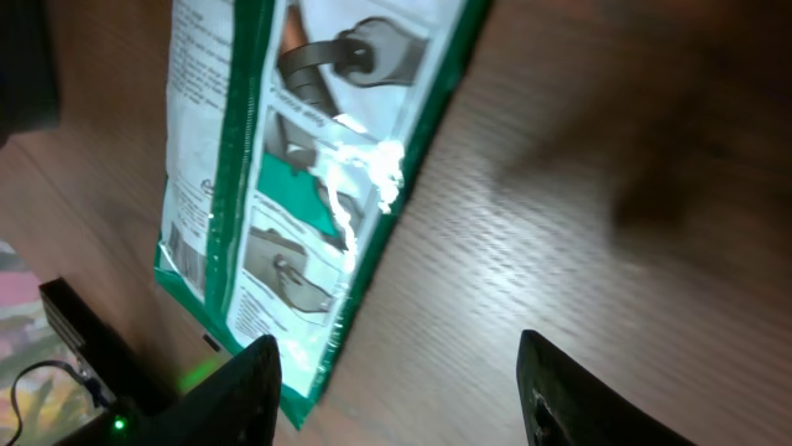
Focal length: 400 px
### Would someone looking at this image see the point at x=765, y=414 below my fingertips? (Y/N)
Y.

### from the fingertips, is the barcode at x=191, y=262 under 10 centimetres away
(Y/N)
N.

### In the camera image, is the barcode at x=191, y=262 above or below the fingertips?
Above.

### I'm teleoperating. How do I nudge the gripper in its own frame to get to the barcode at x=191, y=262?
Left: 11.3 centimetres; down: 4.2 centimetres; forward: 12.1 centimetres.

